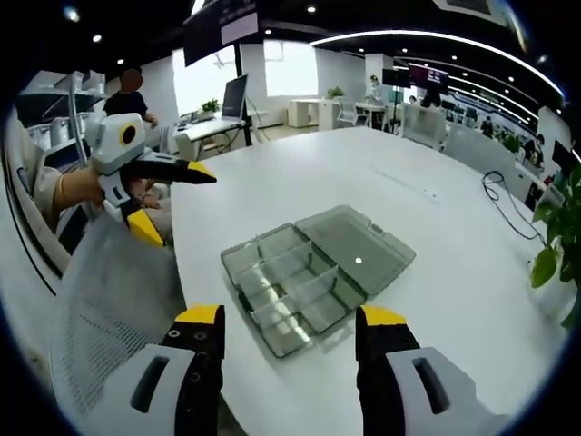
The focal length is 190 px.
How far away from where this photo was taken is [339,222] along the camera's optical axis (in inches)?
12.40

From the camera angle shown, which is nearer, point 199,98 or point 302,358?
point 302,358

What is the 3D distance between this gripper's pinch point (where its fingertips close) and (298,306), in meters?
0.111

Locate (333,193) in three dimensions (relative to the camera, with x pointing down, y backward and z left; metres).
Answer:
(-0.066, -0.440, -0.100)

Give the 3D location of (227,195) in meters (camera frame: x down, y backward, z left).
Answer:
(-0.067, -0.466, 0.161)

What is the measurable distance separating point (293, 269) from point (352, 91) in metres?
6.554

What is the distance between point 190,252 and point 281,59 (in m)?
5.515

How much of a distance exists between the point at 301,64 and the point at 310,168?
17.692ft

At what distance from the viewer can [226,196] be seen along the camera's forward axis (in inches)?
18.22

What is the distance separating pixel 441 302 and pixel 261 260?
0.946 feet

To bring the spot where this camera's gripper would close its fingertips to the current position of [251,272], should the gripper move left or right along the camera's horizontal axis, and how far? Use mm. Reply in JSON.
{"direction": "left", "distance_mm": 50}

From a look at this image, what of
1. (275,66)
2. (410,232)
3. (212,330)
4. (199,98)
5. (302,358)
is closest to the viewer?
(212,330)

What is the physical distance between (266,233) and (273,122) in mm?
5119

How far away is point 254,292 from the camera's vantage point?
9.87 inches

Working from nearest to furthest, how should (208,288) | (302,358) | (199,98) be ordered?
(302,358) < (208,288) < (199,98)

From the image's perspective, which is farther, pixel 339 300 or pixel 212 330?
pixel 339 300

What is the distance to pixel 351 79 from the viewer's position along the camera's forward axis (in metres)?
4.626

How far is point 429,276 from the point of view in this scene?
237mm

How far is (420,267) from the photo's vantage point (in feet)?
0.834

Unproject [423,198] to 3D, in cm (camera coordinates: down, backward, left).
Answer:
(-6.2, -41.0, -34.3)

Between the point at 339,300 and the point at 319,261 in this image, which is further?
the point at 319,261

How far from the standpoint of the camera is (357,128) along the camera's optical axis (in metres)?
1.071

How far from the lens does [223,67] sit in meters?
3.263

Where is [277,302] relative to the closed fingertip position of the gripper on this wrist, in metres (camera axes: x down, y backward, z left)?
(0.020, -0.059, 0.018)

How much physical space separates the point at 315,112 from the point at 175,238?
15.785ft

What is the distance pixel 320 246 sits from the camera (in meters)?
0.250

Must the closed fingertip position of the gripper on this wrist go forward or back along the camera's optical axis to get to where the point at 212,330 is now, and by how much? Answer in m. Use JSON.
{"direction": "back", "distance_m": 0.054}
